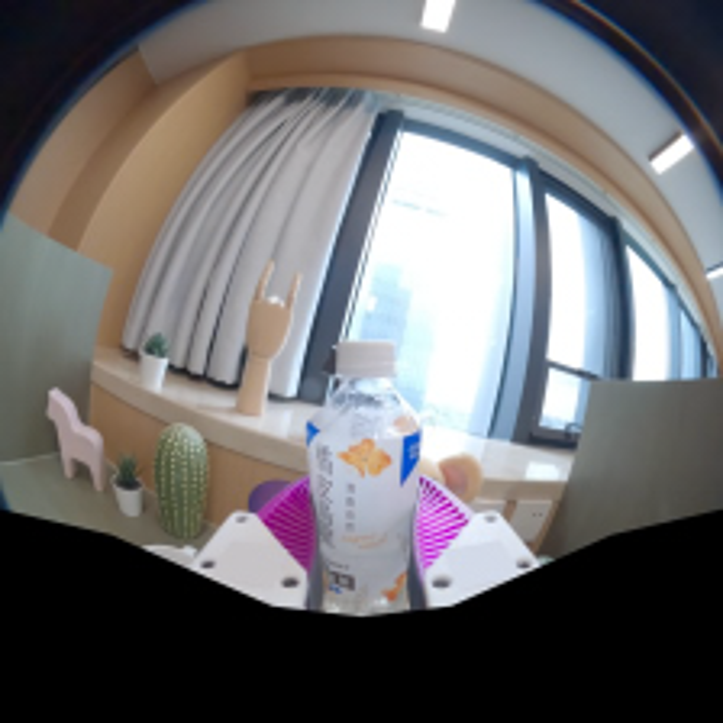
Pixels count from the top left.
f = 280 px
How long would a straight line from the spot at (275, 172) to the spot at (243, 447) be?
[1] 247 millimetres
[2] 450 millimetres
[3] 1497 millimetres
[4] 821 millimetres
[4] 821 millimetres

For this photo, is the spot at (379, 311) or the spot at (256, 476) closer to the camera?
[1] the spot at (256, 476)
[2] the spot at (379, 311)
[1] the spot at (256, 476)

Tell me how far into the scene the spot at (275, 172) sits, measured from the camera.
[1] 1375 millimetres
[2] 731 millimetres
[3] 2589 millimetres
[4] 4873 millimetres
[2] 731 millimetres

Estimate how far from the lens the spot at (472, 524) is.
[1] 88 millimetres
[2] 46 millimetres
[3] 167 millimetres
[1] 88 millimetres

Please verify whether the lens is less than 210 millimetres from the spot at (243, 447).
[1] No
[2] Yes
[1] No

Does the camera see the spot at (511, 234) from a shorter distance than the spot at (272, 524)?
[1] Yes
[2] No
[2] No

